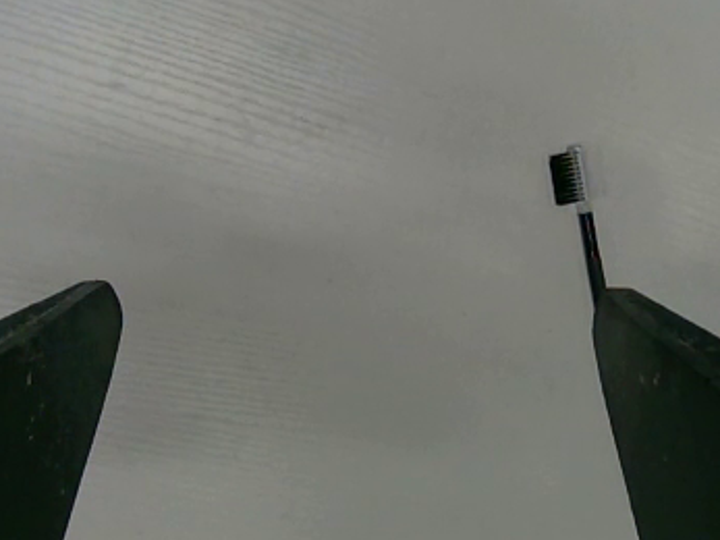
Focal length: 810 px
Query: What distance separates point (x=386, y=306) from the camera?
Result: About 334mm.
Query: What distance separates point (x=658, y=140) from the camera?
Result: About 353mm.
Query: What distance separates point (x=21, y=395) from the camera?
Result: About 115mm.
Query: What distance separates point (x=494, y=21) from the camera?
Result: About 326mm.
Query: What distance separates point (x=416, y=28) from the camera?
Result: About 318mm.
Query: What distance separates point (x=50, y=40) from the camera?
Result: About 287mm.
